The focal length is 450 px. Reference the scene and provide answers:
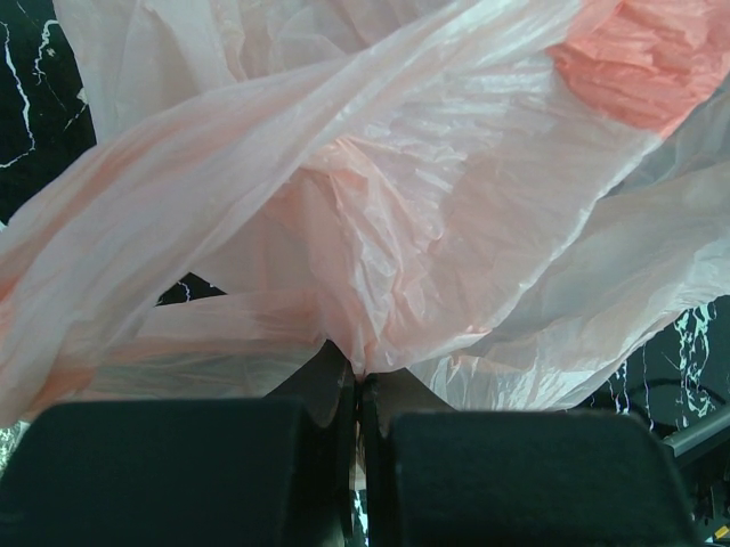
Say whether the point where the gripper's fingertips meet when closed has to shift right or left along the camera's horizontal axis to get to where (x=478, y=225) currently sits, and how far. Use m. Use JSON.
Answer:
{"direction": "right", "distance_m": 0.048}

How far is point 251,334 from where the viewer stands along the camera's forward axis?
157mm

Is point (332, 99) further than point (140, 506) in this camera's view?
Yes

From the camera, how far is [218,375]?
0.531 feet

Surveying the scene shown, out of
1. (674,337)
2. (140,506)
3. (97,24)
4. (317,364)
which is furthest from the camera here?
(674,337)

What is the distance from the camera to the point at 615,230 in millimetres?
215

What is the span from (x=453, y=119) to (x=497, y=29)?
4.5 centimetres

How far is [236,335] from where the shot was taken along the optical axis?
0.157 metres

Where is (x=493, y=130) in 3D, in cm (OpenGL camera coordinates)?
(5.5, 6.4, -19.1)

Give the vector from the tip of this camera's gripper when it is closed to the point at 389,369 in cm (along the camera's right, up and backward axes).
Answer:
(0.7, -0.2, 4.8)

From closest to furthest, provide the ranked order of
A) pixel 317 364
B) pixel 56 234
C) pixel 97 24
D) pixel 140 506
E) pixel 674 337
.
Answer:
pixel 140 506
pixel 317 364
pixel 56 234
pixel 97 24
pixel 674 337

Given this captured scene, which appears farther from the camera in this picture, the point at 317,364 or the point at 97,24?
the point at 97,24

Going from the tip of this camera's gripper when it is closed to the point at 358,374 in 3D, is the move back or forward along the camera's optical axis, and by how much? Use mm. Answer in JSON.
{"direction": "back", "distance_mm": 51}

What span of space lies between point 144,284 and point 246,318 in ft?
0.118

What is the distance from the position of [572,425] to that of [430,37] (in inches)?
6.93

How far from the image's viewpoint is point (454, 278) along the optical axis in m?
0.172

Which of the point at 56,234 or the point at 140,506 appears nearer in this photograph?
the point at 140,506

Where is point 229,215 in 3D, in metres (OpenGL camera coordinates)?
(-0.047, 0.021, -0.154)

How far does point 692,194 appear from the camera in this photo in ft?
0.726

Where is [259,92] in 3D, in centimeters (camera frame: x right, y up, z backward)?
(-3.9, 6.6, -15.9)

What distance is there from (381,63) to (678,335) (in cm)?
35.6

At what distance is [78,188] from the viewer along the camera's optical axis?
5.76 inches

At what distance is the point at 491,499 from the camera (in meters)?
0.030

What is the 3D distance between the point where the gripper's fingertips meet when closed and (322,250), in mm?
31

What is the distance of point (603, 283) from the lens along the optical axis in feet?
0.696

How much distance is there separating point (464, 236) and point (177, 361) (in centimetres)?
11.9

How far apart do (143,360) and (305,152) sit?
94 mm
